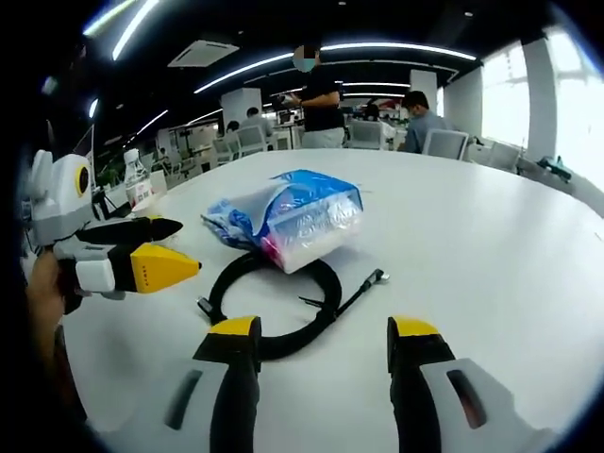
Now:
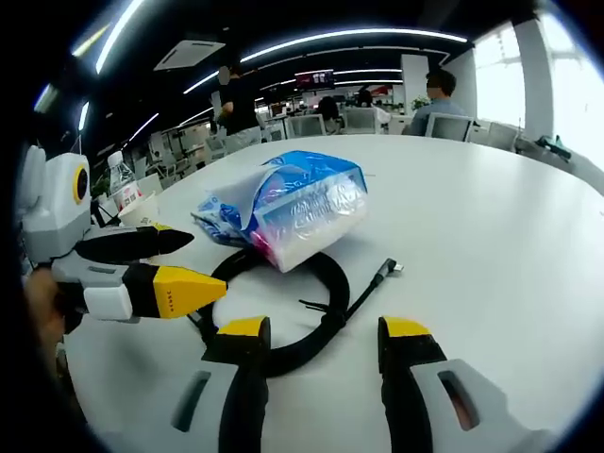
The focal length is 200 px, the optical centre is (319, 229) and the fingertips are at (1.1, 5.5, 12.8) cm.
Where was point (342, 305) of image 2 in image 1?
[334, 304]
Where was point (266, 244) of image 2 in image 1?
[275, 249]
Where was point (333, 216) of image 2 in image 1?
[332, 229]
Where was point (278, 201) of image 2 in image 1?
[288, 214]
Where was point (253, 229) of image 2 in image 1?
[263, 235]
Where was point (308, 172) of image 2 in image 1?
[313, 190]
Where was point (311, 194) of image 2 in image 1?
[315, 210]
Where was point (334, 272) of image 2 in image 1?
[329, 276]
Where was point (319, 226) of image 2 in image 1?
[319, 237]
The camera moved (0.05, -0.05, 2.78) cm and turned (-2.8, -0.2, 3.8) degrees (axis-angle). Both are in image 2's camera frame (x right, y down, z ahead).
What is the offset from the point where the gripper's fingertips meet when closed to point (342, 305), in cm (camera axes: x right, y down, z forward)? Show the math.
In image 1: (334, 304)
Lens distortion: small
Without the rotation = (334, 304) rotated by (2.8, 0.2, -3.8) degrees = (339, 292)
Disparity in y = 292 - 305 = -13 px
Pixels from centre = 292 - 229 = 63 px
Depth = (focal length * move down - pixels from centre * move ahead) / disparity = (200 * (-0.05) - 63 * 2.78) / (-13) = (-10 - 175.14) / (-13) = -185.14 / (-13) = 14.2 cm
Right of the camera ≈ 1.7 cm
Down from the camera ≈ 5.7 cm
From the fingertips = (right, down, depth) - fingertips = (1.7, 5.7, 14.2) - (1.1, 5.5, 12.8) = (0.6, 0.2, 1.4) cm
Between the fingers? maybe
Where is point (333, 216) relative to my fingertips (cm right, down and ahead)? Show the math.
In image 1: (332, 229)
Lens distortion: small
Without the rotation = (332, 229) rotated by (2.8, 0.2, -3.8) degrees = (332, 218)
Disparity in y = 218 - 216 = 2 px, too small to triangulate
Estimated depth ≈ 16.2 cm
Right of the camera = (x - centre x) * depth / focal length = (333 - 319) * 16.2 / 200 = 1.1 cm
Down from the camera = (y - centre y) * depth / focal length = (216 - 229) * 16.2 / 200 = -1.1 cm
From the fingertips = (right, down, depth) - fingertips = (1.1, -1.1, 16.2) - (1.1, 5.5, 12.8) = (0.0, -6.6, 3.4) cm
Between the fingers? no
